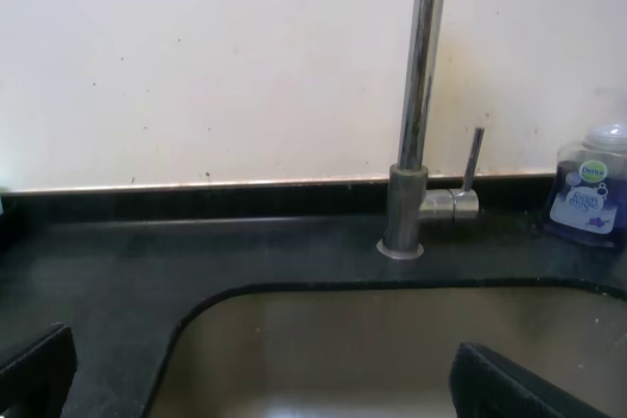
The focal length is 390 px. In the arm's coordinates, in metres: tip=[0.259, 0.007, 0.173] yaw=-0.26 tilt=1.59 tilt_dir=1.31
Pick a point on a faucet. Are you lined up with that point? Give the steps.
Faucet: at (415, 131)
Going straight down, the gripper lands: below the image
Error right in the image ≈ 0.133 m
Error up in the image ≈ 0.293 m
Image right, in the arm's axes = (cos(yaw), sin(yaw)) = (cos(-0.26), sin(-0.26)) = (0.966, -0.257)
Image up, in the arm's axes = (-sin(yaw), cos(yaw)) = (0.257, 0.966)
Move = error right × image right + error up × image up = 0.133 × (0.966, -0.257) + 0.293 × (0.257, 0.966) = (0.204, 0.249) m
Goal = tip + move = (0.259, 0.007) + (0.204, 0.249) = (0.463, 0.256) m
Length of the move = √(0.204² + 0.249²) = 0.322 m
Lined up (within 0.02 m)? 0.322 ≥ 0.02, so no
